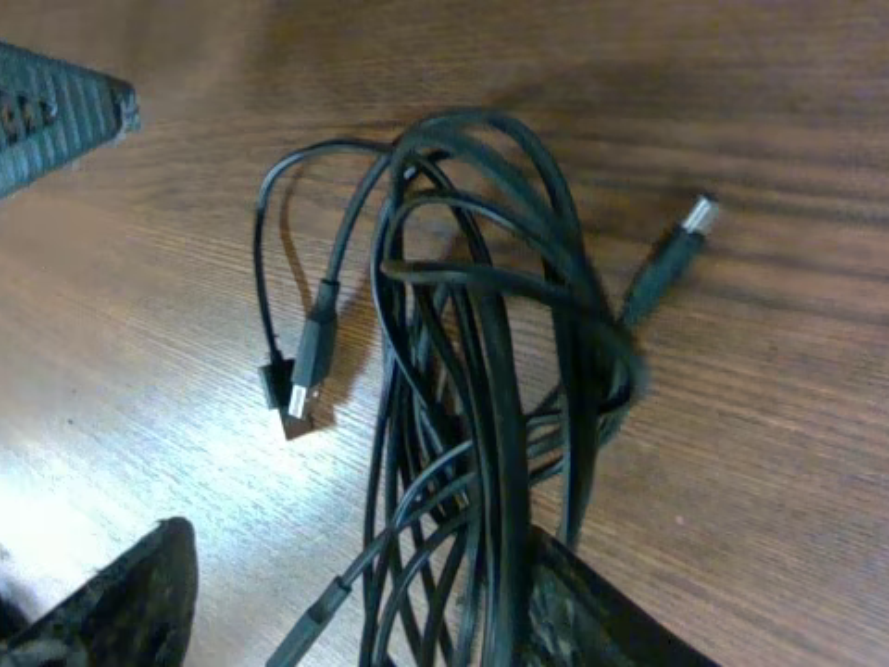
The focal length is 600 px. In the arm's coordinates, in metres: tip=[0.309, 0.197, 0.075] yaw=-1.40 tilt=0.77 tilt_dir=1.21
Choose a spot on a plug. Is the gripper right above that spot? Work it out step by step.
Plug: pixel (315, 351)
Going straight down, the gripper lands at: (548, 456)
Error right in the image ≈ -0.083 m
Error up in the image ≈ 0.021 m
Image right, in the arm's axes = (cos(yaw), sin(yaw)) = (cos(-1.40), sin(-1.40)) = (0.170, -0.985)
Image up, in the arm's axes = (-sin(yaw), cos(yaw)) = (0.985, 0.170)
Move = error right × image right + error up × image up = -0.083 × (0.170, -0.985) + 0.021 × (0.985, 0.170) = (0.007, 0.085) m
Target = tip + move = (0.309, 0.197) + (0.007, 0.085) = (0.316, 0.282) m
Distance to move = √(0.007² + 0.085²) = 0.085 m
Lined up (within 0.02 m)? 0.085 ≥ 0.02, so no
